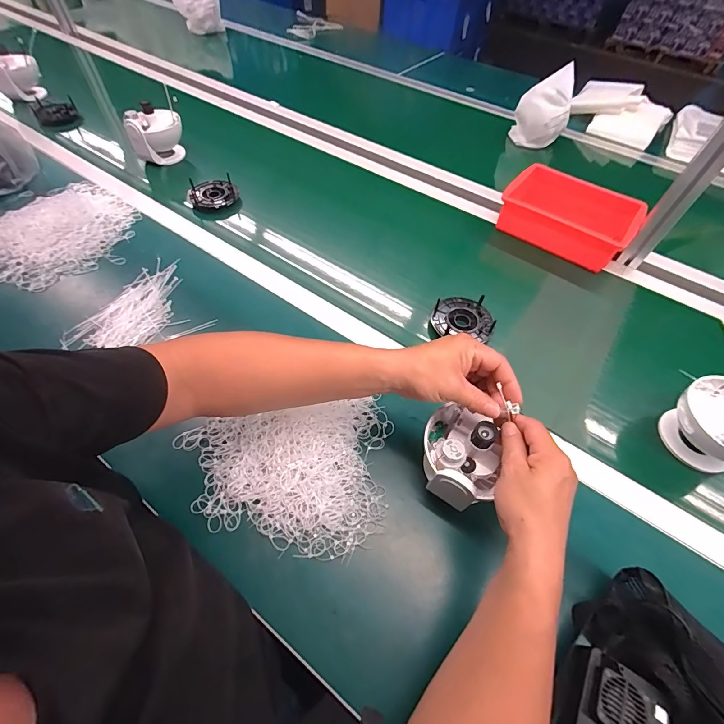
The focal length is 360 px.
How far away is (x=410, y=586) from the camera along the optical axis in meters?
0.40

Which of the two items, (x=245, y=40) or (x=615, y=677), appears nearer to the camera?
(x=615, y=677)

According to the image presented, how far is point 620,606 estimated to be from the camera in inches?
14.10

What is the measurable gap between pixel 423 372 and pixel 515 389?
0.09 m

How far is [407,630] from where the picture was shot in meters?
0.37

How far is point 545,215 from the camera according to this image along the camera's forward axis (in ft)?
2.27

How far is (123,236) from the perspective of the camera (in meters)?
0.69

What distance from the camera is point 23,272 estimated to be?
2.045ft

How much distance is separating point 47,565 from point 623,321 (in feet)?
2.53

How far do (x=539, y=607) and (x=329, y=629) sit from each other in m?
0.22

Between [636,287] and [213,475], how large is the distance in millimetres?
781

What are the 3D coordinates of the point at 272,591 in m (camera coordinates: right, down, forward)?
(-0.096, 0.247, 0.387)

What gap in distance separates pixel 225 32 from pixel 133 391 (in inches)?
70.92

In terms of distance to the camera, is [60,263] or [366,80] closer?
[60,263]

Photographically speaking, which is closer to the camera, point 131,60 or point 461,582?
point 461,582

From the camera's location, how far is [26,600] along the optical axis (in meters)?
0.18

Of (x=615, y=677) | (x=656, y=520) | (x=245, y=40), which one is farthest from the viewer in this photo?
(x=245, y=40)

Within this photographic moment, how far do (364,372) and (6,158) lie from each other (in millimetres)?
885

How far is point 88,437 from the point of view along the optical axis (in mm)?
280

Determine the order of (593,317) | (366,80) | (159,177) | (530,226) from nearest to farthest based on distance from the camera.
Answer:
(593,317) < (530,226) < (159,177) < (366,80)

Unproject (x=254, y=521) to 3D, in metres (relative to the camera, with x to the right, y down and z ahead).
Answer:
(-0.124, 0.186, 0.418)

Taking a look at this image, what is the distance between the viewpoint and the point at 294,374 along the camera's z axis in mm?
372

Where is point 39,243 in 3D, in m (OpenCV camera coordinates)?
(-0.584, -0.214, 0.651)
